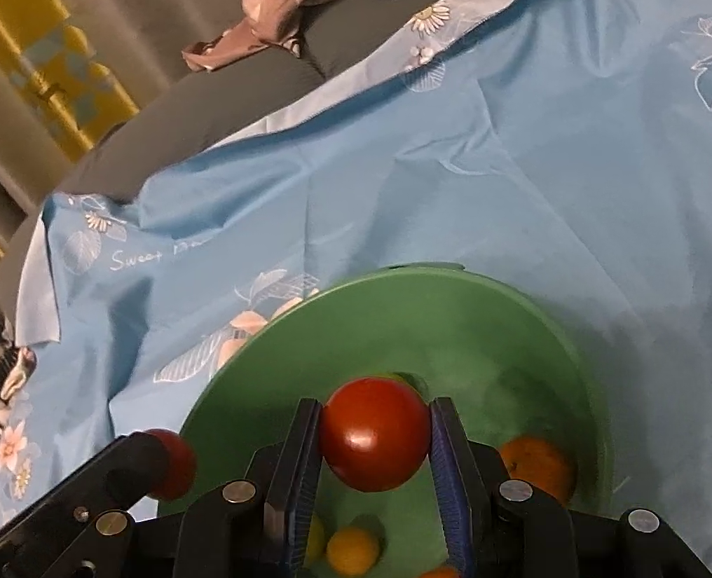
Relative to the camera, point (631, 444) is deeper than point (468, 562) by 10.4 cm.
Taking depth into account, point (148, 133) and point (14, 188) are 63.8 cm apart.
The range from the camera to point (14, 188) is 84.7 cm.
